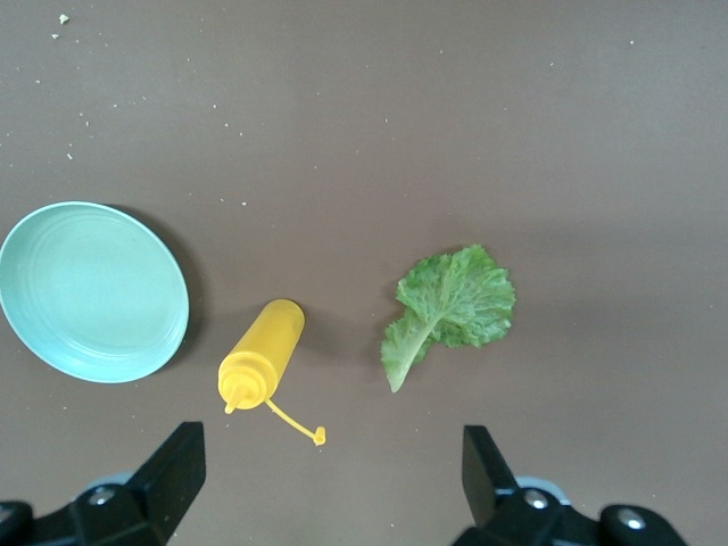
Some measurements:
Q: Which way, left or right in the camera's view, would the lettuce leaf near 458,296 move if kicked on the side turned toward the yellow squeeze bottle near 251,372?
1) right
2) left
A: 1
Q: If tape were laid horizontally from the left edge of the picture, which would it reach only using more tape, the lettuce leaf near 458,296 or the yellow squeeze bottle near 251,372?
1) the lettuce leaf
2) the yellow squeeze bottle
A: 1
